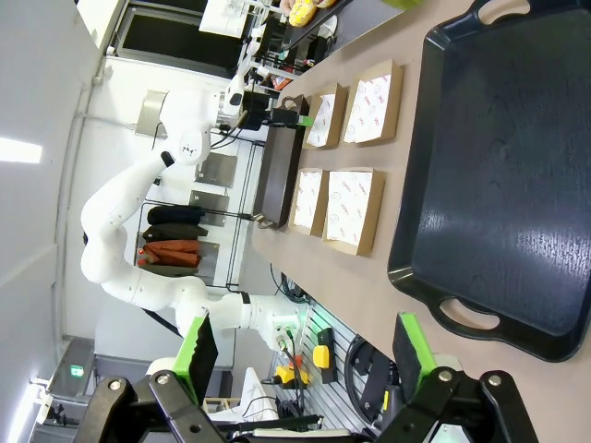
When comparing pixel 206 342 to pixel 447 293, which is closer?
pixel 206 342

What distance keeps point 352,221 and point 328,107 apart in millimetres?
306

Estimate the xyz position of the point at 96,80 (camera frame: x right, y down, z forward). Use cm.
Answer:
(-235.6, -175.0, 319.9)

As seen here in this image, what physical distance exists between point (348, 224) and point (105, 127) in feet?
12.689

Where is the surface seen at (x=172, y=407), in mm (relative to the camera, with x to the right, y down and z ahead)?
(-33, 48, 76)

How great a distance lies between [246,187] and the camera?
13.786 feet

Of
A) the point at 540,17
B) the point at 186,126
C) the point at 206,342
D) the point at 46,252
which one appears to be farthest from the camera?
the point at 46,252

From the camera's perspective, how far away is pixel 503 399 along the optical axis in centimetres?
7.5

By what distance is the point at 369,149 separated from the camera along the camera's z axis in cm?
58.6

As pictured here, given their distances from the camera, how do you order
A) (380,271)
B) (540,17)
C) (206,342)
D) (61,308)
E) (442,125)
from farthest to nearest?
(61,308)
(380,271)
(442,125)
(540,17)
(206,342)

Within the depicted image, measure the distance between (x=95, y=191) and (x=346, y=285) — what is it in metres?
3.834

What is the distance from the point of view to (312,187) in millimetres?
745

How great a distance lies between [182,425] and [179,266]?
4.091 m

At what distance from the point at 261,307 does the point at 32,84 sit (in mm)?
2457

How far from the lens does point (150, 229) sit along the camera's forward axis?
369.3cm

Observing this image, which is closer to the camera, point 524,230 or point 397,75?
point 524,230

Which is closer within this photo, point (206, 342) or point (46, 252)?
point (206, 342)

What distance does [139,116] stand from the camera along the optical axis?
3.562 m

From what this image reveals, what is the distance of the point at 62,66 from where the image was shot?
2250mm

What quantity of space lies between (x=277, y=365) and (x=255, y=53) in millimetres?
2582

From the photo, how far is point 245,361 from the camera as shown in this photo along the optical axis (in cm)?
372.1

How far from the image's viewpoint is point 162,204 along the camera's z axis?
3.838m

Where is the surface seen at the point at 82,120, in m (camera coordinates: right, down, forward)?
(-2.459, -1.251, 3.180)
